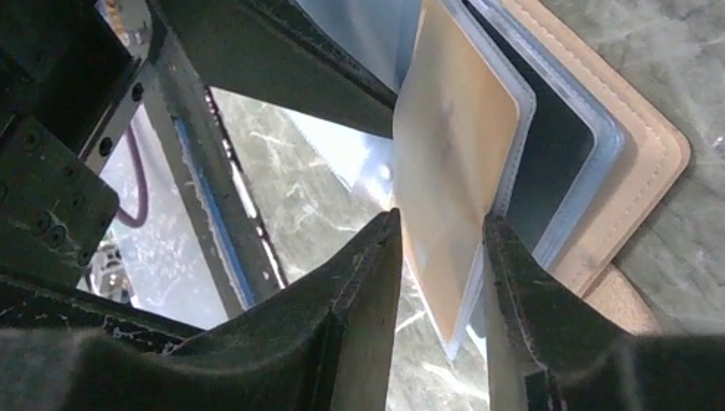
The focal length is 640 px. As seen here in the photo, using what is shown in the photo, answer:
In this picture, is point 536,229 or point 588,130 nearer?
point 588,130

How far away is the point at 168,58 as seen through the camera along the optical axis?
0.418 m

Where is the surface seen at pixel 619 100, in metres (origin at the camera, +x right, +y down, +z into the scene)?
(0.055, -0.022, 0.130)

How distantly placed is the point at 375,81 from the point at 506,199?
61 millimetres

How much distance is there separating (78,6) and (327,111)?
7.1cm

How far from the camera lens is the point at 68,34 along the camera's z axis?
6.52 inches

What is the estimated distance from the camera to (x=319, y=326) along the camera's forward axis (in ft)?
0.277

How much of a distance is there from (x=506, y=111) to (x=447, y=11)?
0.035 meters

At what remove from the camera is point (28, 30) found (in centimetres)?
15.5

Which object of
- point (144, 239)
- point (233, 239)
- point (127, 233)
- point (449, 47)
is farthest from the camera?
point (127, 233)

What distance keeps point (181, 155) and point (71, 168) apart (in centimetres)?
26.9

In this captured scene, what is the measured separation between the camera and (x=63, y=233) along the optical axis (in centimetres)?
18.5

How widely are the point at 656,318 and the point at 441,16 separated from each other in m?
0.087

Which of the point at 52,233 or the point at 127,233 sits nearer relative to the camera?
the point at 52,233

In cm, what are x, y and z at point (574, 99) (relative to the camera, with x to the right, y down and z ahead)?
(4.6, -2.3, 13.3)

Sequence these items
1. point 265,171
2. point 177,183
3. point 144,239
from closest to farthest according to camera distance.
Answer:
1. point 265,171
2. point 177,183
3. point 144,239

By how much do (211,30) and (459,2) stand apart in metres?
0.071

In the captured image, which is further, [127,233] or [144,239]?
[127,233]

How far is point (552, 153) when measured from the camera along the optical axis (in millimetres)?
143

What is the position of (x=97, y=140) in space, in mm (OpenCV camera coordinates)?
(-74, -19, 194)

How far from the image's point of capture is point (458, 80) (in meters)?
0.145

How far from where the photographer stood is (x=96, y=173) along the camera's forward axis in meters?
0.195

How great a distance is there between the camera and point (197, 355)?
7.4cm
